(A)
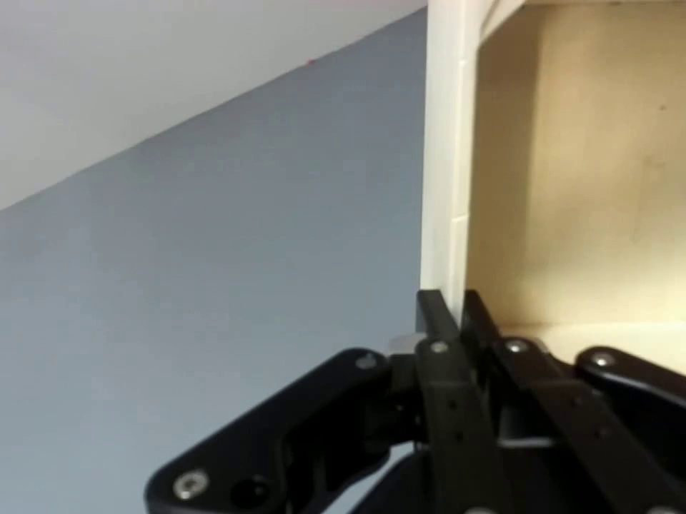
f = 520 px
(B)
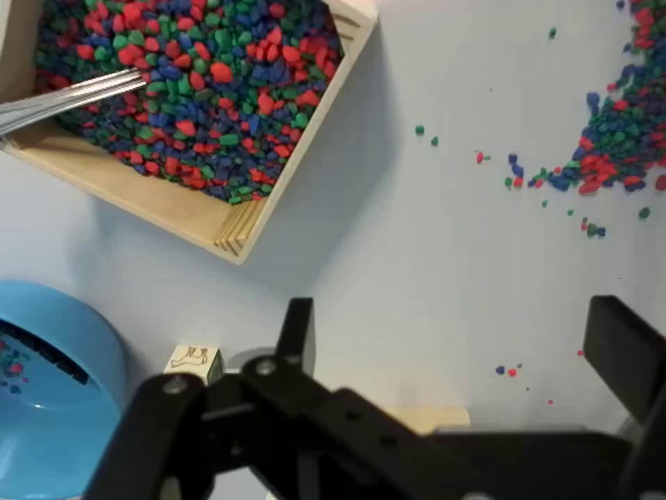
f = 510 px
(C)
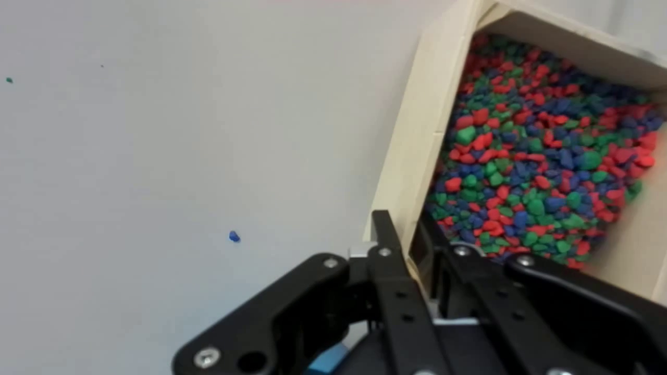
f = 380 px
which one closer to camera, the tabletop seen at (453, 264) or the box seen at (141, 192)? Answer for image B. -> box
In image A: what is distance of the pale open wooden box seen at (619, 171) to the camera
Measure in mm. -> 238
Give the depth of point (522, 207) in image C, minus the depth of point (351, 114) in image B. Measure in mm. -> -65
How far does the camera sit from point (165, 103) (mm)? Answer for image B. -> 247
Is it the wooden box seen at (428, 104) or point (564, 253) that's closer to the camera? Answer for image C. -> wooden box seen at (428, 104)
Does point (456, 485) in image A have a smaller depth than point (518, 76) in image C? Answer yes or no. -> Yes
